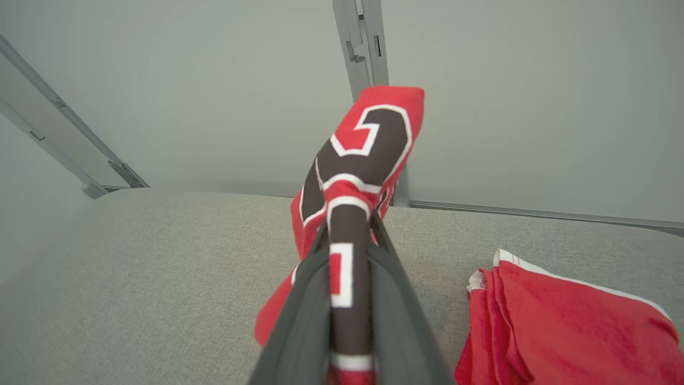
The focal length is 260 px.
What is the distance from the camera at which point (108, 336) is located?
252 mm

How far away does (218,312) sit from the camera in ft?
0.822

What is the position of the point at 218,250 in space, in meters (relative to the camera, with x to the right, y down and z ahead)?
(-0.141, 0.069, 0.299)

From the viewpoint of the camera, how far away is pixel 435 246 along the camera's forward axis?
10.54 inches

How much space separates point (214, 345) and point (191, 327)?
0.032m

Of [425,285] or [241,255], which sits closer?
[425,285]

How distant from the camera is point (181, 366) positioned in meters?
0.223

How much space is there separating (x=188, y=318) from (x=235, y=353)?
0.064 meters

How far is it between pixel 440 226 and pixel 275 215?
19.3 cm

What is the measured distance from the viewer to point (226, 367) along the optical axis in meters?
0.218

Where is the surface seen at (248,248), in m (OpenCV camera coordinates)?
(-0.105, 0.066, 0.295)

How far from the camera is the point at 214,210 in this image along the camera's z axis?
34.4 centimetres

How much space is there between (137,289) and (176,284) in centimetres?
5.1

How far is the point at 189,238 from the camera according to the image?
1.042 ft

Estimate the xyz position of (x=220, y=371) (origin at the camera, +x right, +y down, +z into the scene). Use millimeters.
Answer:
(-103, 154, 217)

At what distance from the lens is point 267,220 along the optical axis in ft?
1.057

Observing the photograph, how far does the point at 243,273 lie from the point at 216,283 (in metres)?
0.030

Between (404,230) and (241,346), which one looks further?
(404,230)

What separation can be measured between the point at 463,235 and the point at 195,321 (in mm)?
279

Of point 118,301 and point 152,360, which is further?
point 118,301

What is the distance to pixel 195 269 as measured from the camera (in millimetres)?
285
